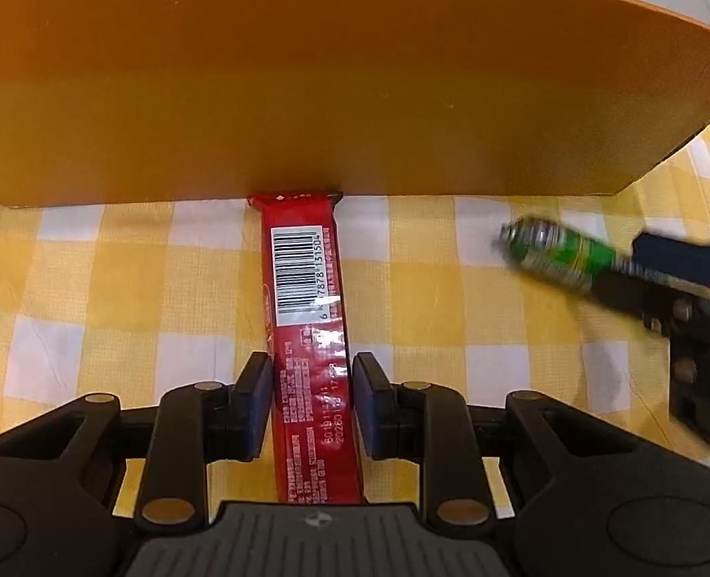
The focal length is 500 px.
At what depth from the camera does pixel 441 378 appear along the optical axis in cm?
18.2

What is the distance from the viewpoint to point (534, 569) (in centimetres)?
5.1

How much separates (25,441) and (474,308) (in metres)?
0.16

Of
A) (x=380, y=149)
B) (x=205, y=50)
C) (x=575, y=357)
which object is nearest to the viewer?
(x=205, y=50)

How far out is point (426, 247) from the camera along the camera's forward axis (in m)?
0.20

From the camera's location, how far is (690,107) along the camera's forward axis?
15.0 cm

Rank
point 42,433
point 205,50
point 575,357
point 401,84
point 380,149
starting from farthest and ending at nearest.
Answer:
point 575,357
point 380,149
point 401,84
point 205,50
point 42,433

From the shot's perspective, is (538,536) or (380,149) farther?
(380,149)

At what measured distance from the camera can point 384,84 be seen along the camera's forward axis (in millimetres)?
129

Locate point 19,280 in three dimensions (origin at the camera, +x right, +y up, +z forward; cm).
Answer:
(-12.6, 0.1, 15.9)

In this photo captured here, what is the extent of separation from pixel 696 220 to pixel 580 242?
0.390 feet

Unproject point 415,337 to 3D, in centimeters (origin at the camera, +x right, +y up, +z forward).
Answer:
(2.2, -1.8, 18.4)

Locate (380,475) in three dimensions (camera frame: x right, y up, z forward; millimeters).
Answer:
(10, -65, 167)

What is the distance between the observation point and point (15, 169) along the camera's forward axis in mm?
139

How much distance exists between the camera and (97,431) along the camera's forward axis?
7.9 cm

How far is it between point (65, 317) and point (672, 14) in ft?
0.72

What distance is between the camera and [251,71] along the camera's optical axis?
4.62 inches

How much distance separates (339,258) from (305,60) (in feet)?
0.23

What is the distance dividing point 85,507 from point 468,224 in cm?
17.6

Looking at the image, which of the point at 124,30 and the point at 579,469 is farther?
the point at 124,30

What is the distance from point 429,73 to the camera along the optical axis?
0.416ft

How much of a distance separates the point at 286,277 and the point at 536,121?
0.324 feet

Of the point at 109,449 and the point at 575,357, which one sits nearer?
the point at 109,449
